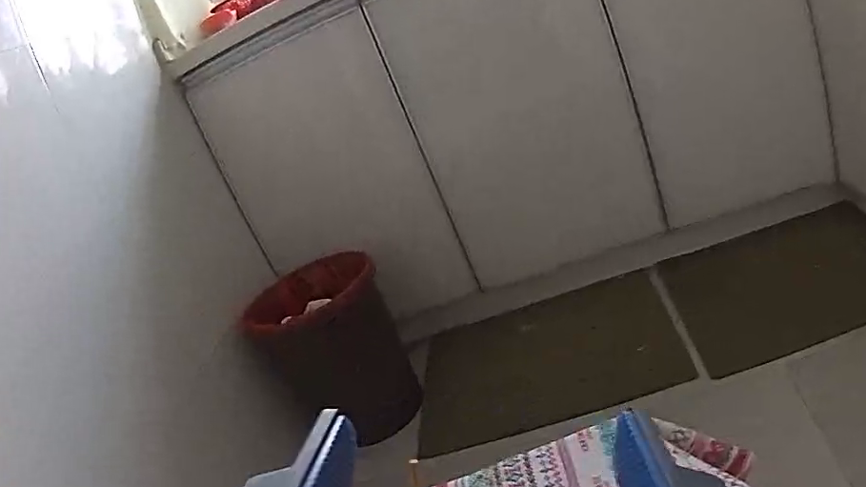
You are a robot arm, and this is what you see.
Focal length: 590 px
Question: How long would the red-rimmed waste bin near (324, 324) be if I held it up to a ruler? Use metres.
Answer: 0.360

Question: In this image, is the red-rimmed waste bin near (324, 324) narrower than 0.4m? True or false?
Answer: true

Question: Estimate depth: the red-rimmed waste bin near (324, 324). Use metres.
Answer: 0.913

